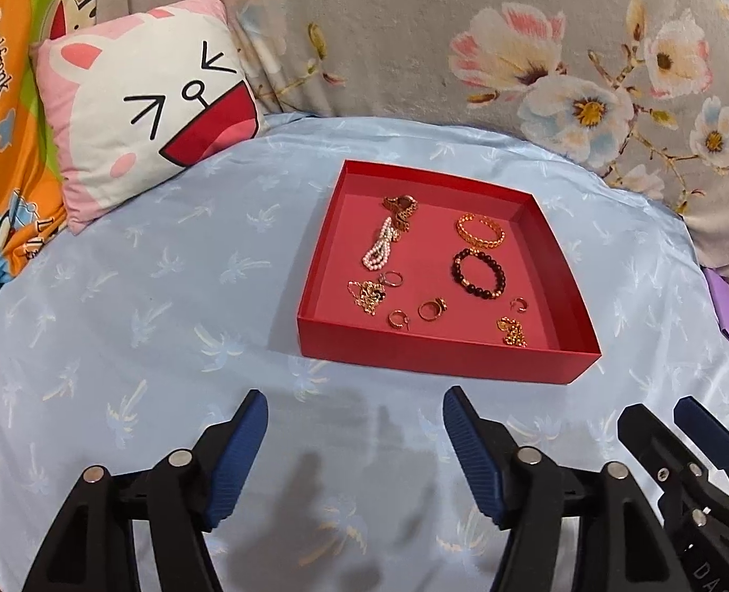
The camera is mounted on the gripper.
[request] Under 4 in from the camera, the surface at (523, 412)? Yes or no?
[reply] no
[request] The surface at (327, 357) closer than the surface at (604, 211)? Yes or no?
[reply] yes
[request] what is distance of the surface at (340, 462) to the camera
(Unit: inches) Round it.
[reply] The estimated depth of the surface at (340, 462) from the camera is 8 in.
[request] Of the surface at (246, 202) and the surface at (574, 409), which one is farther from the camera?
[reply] Of the surface at (574, 409) and the surface at (246, 202), the camera is farther from the surface at (246, 202).
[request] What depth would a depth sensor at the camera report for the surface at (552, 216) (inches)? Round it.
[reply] The distance from the camera to the surface at (552, 216) is 16 in.
